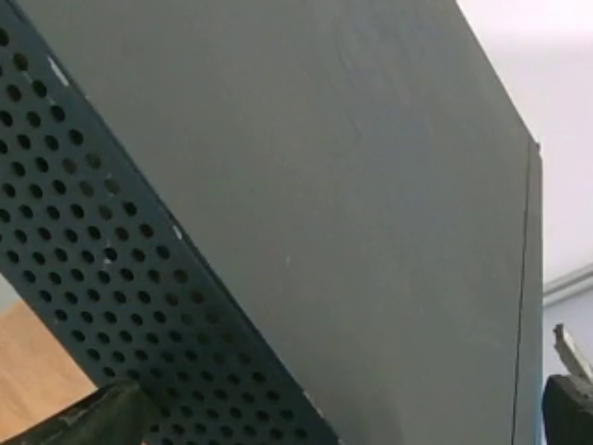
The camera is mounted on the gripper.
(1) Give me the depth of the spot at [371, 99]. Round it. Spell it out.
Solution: twenty-five centimetres
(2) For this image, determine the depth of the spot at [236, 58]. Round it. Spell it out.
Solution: eighteen centimetres
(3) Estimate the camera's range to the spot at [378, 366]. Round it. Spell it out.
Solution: sixteen centimetres
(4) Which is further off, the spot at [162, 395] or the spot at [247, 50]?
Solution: the spot at [247, 50]
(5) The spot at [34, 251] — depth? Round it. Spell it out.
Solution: fourteen centimetres
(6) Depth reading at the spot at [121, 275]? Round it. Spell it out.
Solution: fourteen centimetres
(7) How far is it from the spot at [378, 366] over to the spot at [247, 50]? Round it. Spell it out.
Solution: eight centimetres
